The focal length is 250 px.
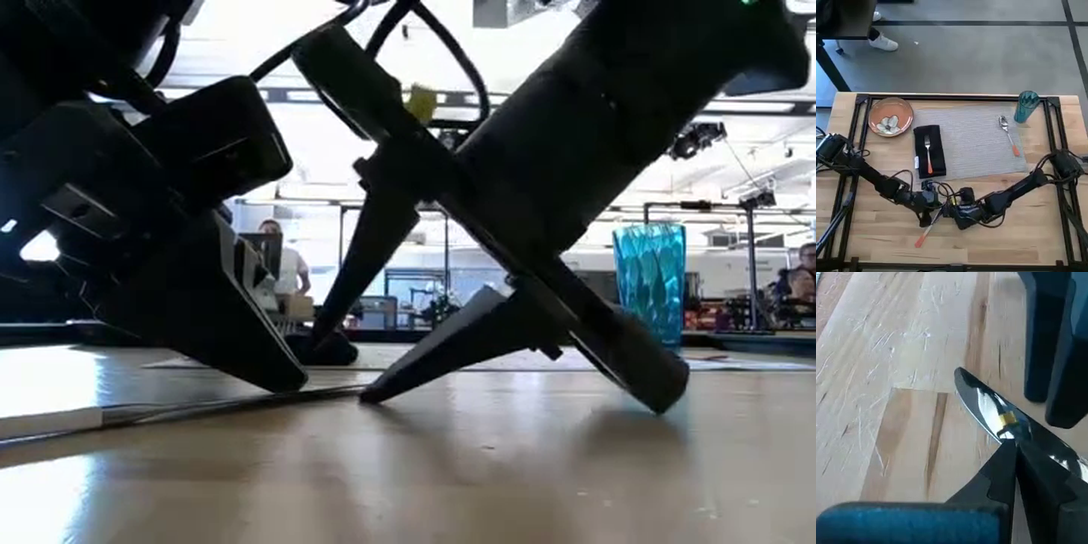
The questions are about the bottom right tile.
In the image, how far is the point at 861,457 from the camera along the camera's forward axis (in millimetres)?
110

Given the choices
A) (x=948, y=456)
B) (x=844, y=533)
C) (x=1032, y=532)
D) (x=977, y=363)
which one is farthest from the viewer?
(x=977, y=363)

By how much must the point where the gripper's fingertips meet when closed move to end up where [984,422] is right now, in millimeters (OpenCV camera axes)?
(-13, -13, 5)

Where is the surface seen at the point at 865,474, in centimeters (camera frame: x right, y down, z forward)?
(-3.5, 2.7, 10.6)

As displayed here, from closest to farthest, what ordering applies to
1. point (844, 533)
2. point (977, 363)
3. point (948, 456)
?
1. point (844, 533)
2. point (948, 456)
3. point (977, 363)

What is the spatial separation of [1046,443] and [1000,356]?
0.184 ft

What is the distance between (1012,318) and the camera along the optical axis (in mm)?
147

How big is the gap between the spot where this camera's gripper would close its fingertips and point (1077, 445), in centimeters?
3.1

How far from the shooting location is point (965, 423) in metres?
0.115

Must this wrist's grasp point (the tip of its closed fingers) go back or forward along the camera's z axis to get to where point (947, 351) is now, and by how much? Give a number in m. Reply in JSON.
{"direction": "forward", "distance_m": 0.029}

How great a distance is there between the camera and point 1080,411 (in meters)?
0.088

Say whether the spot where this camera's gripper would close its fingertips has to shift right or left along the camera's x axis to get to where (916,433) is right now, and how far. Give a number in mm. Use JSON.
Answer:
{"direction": "left", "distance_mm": 44}

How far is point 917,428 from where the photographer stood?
0.378 ft

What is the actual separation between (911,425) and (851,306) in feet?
0.280

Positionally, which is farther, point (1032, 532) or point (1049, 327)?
point (1049, 327)

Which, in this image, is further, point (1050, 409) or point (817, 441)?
point (817, 441)

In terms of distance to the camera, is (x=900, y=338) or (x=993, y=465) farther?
(x=900, y=338)

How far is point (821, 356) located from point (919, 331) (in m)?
0.050

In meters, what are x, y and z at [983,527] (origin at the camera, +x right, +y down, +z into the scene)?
(0.005, 0.017, 0.035)

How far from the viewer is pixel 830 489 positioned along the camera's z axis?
0.342 feet

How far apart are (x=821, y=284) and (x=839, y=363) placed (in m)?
0.062

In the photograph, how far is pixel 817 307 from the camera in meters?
0.152

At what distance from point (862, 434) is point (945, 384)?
0.044 metres

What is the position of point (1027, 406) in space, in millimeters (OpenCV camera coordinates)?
(38, -1, 119)

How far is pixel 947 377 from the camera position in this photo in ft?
0.419

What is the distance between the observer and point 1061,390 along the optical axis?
0.084 metres

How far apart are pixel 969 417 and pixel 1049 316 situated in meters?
0.061
